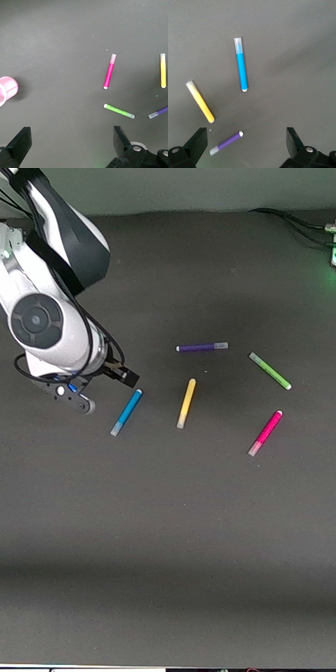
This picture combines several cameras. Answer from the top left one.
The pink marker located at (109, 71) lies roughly 393 mm from the fingertips.
